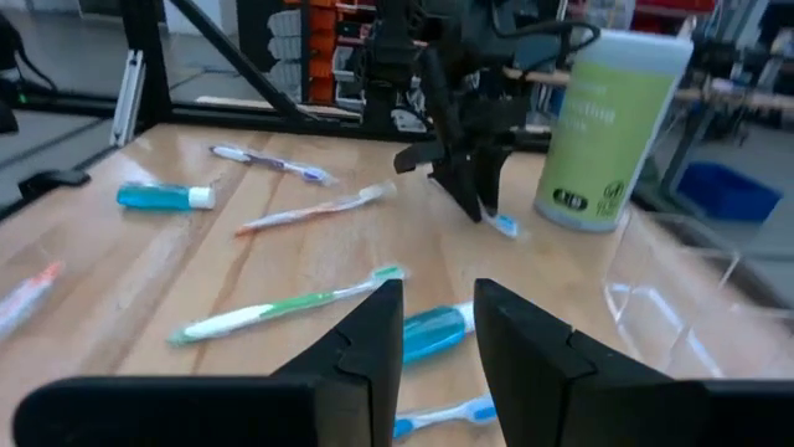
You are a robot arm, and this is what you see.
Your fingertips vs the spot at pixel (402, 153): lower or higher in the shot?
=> Lower.
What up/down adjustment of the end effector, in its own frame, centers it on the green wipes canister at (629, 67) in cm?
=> Up: 6.4 centimeters.
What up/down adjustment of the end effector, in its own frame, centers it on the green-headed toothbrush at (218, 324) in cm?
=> Down: 11.0 centimeters.
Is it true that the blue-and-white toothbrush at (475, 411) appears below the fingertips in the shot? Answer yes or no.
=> Yes.
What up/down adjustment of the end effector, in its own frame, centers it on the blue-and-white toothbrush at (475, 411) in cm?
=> Down: 13.9 centimeters.
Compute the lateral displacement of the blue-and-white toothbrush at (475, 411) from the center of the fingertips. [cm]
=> Right: 3.6 centimeters.
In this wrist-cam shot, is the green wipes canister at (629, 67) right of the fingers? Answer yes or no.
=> Yes.
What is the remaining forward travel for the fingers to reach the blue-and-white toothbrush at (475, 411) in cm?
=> 9.7 centimeters.
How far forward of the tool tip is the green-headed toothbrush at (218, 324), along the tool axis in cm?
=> 14.7 centimeters.
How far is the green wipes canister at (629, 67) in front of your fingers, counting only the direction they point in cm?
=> 32.5 centimeters.
